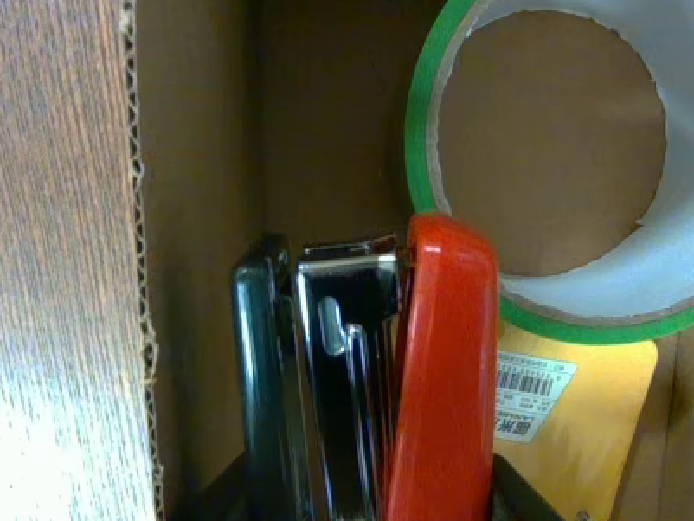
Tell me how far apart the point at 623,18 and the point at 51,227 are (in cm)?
16.9

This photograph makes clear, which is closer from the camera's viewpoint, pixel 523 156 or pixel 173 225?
pixel 173 225

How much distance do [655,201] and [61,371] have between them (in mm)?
184

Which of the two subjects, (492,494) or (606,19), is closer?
(492,494)

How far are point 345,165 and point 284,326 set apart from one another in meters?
0.098

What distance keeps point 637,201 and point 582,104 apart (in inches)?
1.32

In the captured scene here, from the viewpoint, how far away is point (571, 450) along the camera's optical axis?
0.160 m

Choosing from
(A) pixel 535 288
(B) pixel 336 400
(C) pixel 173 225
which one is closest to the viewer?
(B) pixel 336 400

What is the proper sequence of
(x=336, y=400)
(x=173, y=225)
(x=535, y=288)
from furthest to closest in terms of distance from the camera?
(x=535, y=288), (x=173, y=225), (x=336, y=400)

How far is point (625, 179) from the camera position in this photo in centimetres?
16.1

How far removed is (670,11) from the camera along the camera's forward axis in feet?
0.434

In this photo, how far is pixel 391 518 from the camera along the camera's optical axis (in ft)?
0.231

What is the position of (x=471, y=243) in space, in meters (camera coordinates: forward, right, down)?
(0.072, 0.016, -0.002)

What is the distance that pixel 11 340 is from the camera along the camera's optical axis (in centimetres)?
17.1

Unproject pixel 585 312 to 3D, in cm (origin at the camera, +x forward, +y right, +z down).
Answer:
(12.4, 5.4, 1.2)

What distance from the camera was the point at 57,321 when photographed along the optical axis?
0.557 ft

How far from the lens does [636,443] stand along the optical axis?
173 mm

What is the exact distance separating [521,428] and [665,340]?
54 mm

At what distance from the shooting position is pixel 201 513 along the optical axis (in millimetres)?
70

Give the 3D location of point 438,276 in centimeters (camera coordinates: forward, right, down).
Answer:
(7.1, 1.2, 0.2)

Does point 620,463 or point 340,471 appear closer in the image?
point 340,471

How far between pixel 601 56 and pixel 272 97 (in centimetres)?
9.3

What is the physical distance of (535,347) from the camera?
0.505 feet
